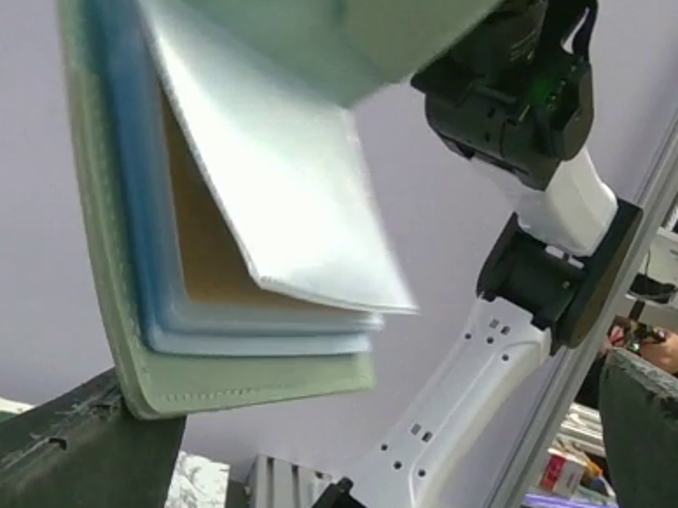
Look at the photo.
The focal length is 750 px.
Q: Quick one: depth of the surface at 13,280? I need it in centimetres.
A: 80.2 cm.
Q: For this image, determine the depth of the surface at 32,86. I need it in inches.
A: 29.8 in.
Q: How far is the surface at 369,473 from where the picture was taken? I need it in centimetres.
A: 53.6 cm.
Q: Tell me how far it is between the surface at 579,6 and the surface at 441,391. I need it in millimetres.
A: 300 mm.
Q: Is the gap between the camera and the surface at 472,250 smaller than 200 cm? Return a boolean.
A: True
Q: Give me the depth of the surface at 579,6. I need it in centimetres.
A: 36.2 cm.
